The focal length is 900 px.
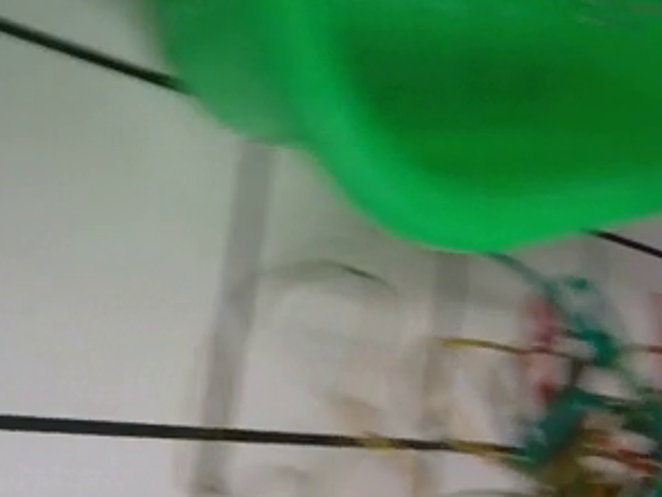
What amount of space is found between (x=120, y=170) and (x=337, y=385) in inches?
4.24

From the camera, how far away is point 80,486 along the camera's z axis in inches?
9.47

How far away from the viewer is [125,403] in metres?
0.25

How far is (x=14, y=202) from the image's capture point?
0.23 meters

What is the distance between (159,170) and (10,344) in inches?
2.55

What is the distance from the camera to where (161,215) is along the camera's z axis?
25.8 cm

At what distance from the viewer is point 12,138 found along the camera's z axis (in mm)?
227

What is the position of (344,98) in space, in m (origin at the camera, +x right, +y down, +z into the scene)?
(0.003, -0.029, 0.175)

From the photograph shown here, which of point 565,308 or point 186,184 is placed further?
point 565,308

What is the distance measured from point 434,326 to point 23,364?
16.1cm

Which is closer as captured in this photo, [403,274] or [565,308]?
[403,274]

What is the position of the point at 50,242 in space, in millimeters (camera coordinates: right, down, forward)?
(-74, -2, 234)

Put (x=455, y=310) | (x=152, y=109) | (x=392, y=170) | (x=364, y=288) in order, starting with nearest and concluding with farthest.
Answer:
(x=392, y=170)
(x=152, y=109)
(x=364, y=288)
(x=455, y=310)

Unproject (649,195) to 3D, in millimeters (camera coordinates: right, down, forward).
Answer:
(88, -15, 251)

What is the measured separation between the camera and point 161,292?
258 mm

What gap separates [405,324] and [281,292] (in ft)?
0.20

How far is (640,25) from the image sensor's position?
1.175ft

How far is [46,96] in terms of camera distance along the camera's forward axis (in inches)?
9.17

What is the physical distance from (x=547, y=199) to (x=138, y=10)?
126 mm

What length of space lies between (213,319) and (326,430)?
0.06 meters

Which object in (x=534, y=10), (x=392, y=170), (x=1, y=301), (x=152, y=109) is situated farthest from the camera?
(x=534, y=10)

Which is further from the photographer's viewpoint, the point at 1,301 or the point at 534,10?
the point at 534,10

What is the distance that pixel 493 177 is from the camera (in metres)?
0.21
